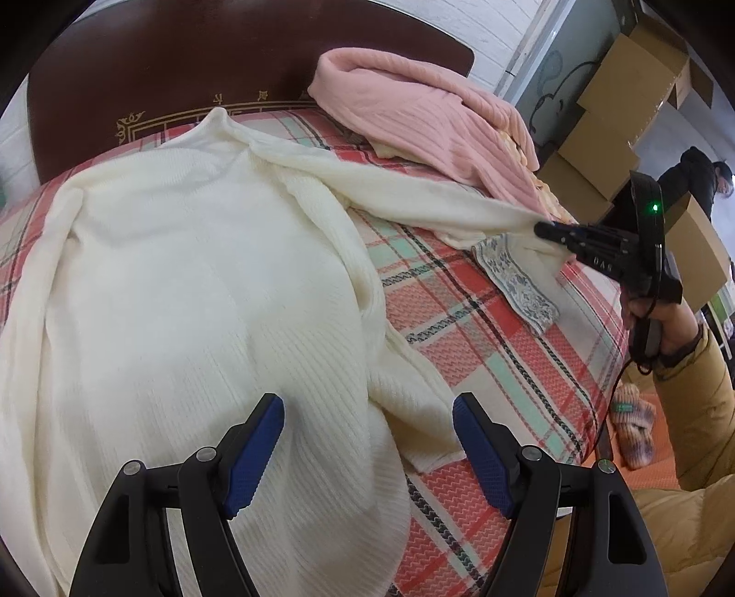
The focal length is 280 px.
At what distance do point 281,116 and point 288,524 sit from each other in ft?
1.531

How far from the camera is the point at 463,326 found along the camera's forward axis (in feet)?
0.701

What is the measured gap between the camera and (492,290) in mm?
250

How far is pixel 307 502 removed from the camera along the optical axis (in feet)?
0.344

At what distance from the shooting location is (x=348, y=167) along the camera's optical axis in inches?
8.36

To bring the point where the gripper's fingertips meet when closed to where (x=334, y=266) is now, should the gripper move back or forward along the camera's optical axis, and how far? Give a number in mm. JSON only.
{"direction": "forward", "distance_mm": 44}

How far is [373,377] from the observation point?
0.137 m

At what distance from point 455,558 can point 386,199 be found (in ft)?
0.881

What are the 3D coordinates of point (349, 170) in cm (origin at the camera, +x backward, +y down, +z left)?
(-21.3, -12.5, 1.6)

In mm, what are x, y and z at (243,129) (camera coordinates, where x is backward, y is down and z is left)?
(-254, -225, 148)

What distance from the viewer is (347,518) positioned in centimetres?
10.2

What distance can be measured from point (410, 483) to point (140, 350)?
0.170 metres

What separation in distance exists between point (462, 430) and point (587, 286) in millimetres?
390

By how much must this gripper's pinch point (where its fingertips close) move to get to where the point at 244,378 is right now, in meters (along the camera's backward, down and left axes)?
(-0.005, -0.005, 0.065)

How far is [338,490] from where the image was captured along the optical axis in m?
0.106

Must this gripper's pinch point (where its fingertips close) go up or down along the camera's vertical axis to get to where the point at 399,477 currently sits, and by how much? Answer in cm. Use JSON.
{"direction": "down", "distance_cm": 3.8}

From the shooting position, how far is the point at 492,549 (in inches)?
4.74

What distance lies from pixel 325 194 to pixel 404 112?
8.28 inches

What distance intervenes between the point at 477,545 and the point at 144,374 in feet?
0.703

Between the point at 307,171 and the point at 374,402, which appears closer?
the point at 374,402

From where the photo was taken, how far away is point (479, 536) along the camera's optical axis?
12.5 cm

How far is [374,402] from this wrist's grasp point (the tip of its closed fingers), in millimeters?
7

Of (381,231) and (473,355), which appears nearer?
(473,355)

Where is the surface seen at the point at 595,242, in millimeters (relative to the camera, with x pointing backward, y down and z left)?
(-208, -77, -225)

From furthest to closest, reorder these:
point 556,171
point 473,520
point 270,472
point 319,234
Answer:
point 556,171, point 319,234, point 473,520, point 270,472

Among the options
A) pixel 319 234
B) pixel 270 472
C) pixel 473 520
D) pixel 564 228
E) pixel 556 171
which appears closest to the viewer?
pixel 270 472

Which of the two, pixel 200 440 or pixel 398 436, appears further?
pixel 398 436
